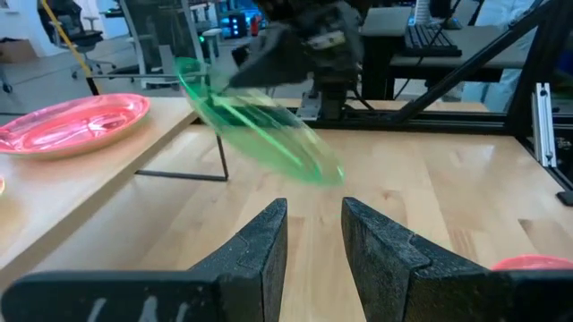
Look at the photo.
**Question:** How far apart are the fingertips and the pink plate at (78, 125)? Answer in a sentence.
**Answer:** From the fingertips, the distance to the pink plate at (78, 125) comes to 36.3 cm.

